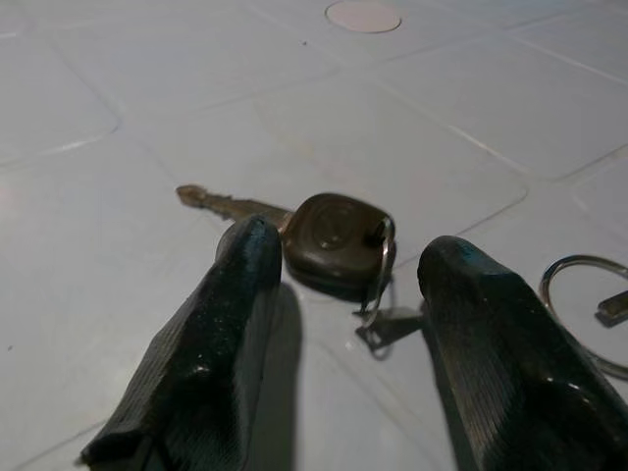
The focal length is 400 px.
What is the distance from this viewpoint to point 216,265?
0.264 ft

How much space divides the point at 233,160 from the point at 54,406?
0.10m

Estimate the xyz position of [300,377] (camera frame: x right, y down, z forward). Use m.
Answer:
(-0.003, 0.037, 0.102)

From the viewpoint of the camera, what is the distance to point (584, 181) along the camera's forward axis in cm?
16.1

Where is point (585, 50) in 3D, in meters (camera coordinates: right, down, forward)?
(0.168, -0.113, 0.245)

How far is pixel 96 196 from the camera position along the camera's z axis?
136 millimetres

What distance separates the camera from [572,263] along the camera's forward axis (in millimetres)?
131

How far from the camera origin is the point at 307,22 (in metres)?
0.24

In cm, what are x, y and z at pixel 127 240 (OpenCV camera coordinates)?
(-5.9, 0.2, 12.5)

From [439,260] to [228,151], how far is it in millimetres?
95

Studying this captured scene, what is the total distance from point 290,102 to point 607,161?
0.462 ft

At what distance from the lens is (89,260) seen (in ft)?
0.39

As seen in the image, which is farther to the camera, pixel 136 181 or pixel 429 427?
pixel 136 181

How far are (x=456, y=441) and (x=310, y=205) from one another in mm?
76

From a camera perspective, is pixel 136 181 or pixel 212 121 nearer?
pixel 136 181

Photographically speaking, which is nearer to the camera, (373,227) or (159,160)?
(373,227)

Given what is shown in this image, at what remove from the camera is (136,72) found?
188 mm

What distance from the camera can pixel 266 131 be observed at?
16.5 centimetres

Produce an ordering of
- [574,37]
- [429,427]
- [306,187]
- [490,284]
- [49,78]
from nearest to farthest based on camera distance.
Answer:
[490,284], [429,427], [306,187], [49,78], [574,37]

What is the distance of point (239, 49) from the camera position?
210mm

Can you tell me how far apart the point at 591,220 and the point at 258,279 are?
0.437ft

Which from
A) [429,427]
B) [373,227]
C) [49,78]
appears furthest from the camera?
[49,78]

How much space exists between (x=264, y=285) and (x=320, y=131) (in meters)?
0.10
